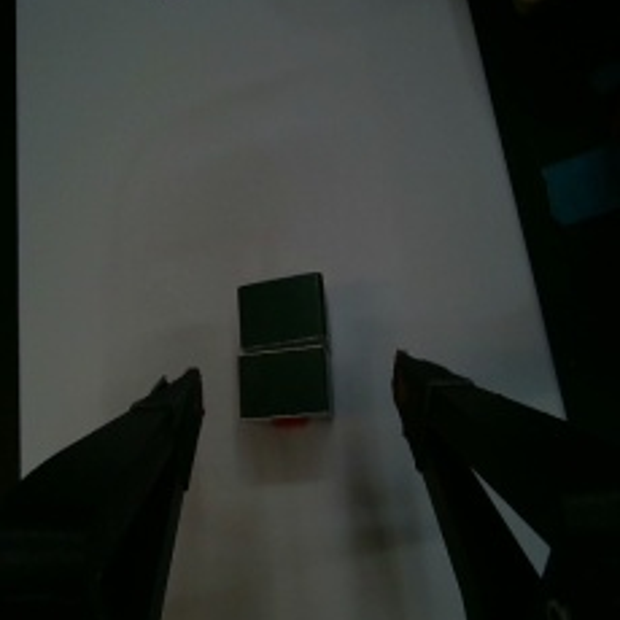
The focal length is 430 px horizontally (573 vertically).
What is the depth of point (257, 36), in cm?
23.6
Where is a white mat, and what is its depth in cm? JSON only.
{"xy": [252, 176], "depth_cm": 22.1}
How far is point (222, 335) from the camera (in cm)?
20.8
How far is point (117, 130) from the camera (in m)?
0.243
